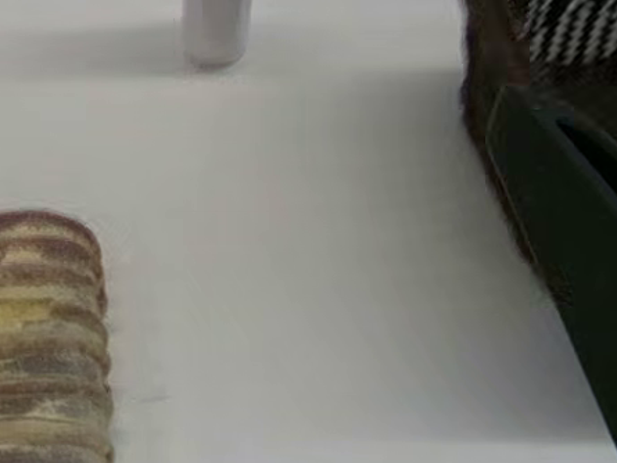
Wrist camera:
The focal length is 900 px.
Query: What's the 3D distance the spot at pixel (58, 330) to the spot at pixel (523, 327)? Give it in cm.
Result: 20.5
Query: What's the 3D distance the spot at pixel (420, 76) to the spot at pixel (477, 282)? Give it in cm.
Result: 13.2
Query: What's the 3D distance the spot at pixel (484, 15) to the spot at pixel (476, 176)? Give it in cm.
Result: 10.5
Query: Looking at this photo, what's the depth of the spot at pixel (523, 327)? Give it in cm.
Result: 42.8
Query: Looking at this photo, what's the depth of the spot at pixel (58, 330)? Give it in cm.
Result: 34.8
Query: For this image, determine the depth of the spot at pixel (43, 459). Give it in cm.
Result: 32.0
